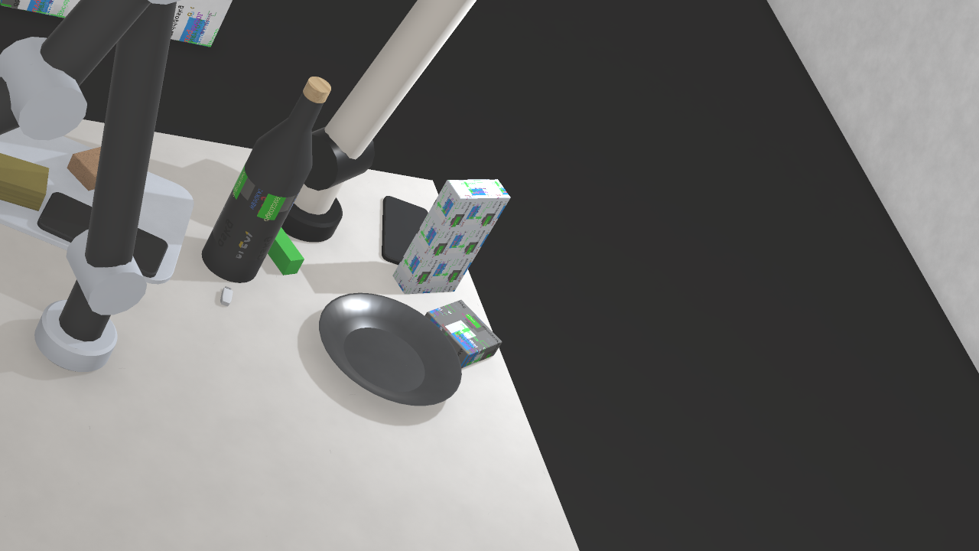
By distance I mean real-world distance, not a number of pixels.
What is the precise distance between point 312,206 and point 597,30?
286.2 centimetres

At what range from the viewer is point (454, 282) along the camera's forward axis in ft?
9.446

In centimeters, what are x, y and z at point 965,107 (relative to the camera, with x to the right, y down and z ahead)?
(120.2, -42.4, 534.6)

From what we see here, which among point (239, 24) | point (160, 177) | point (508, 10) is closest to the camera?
point (160, 177)

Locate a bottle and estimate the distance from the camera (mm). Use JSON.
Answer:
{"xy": [265, 191], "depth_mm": 2610}

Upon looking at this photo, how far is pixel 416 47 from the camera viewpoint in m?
2.640

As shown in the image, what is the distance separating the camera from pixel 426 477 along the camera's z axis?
2.589 meters

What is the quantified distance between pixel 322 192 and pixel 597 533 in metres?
1.468

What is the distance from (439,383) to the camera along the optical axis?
2715 mm

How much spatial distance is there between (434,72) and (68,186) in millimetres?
2514

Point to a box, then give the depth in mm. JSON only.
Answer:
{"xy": [450, 236], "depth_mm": 2794}

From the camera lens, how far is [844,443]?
4670mm

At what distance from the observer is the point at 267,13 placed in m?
4.908

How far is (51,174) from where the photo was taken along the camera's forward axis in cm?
259.6

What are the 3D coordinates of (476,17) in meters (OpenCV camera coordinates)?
(-0.034, -0.651, 5.335)

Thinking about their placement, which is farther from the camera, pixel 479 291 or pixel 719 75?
pixel 719 75

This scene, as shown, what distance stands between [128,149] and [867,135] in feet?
12.168

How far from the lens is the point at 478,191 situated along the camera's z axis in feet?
9.096

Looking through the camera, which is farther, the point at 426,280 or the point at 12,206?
the point at 426,280
